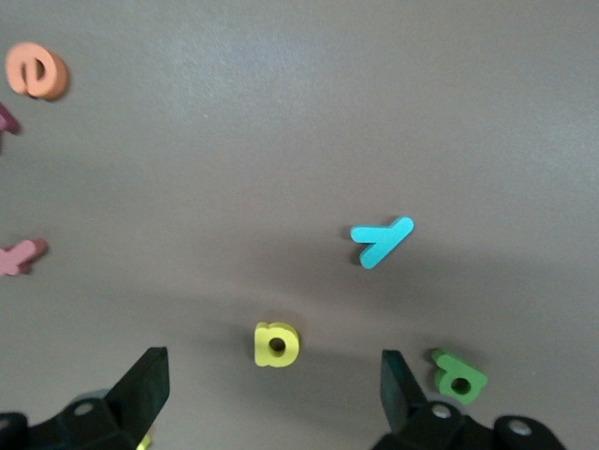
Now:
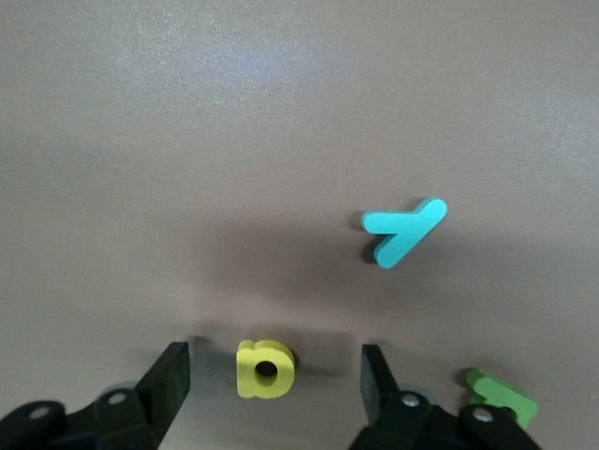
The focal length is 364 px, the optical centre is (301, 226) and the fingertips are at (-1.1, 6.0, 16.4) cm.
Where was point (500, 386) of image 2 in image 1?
[457, 362]
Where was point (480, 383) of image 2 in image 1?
[442, 359]
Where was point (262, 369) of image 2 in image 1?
[274, 344]
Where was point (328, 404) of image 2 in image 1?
[325, 372]
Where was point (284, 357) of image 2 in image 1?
[291, 335]
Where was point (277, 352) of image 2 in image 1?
[286, 331]
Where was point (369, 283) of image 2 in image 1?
[355, 280]
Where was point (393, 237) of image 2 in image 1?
[373, 245]
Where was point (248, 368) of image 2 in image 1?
[263, 343]
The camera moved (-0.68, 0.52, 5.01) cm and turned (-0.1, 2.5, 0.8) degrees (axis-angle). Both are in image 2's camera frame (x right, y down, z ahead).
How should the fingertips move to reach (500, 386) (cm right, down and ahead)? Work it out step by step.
Same point in image 1: (457, 362)
Lens distortion: small
With the camera's turn undone = (457, 362) rotated by (0.1, -2.5, -0.8) degrees = (440, 357)
Parallax in x = 440 - 500 = -60 px
Pixels from centre = 440 - 301 = 139 px
Depth = (focal length · move right - pixels from centre · move ahead) / parallax = (364 · (-0.68) - 139 · 5.01) / (-60) = (-247.52 - 696.39) / (-60) = -943.91 / (-60) = 15.7 cm
Right of the camera ≈ 8.7 cm
Down from the camera ≈ 7.0 cm
Offset = (right, down, depth) - fingertips = (8.7, 7.0, 15.7) - (-1.1, 6.0, 16.4) = (9.8, 1.0, -0.7) cm
Between the fingers? no
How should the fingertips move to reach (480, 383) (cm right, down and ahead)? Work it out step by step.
Same point in image 1: (442, 359)
Lens distortion: small
With the camera's turn undone = (442, 359) rotated by (0.1, -2.5, -0.8) degrees = (426, 354)
Parallax in x = 426 - 480 = -54 px
Pixels from centre = 426 - 301 = 125 px
Depth = (focal length · move right - pixels from centre · move ahead) / parallax = (364 · (-0.68) - 125 · 5.01) / (-54) = (-247.52 - 626.25) / (-54) = -873.77 / (-54) = 16.2 cm
Right of the camera ≈ 8.1 cm
Down from the camera ≈ 7.1 cm
Offset = (right, down, depth) - fingertips = (8.1, 7.1, 16.2) - (-1.1, 6.0, 16.4) = (9.2, 1.1, -0.2) cm
Between the fingers? no
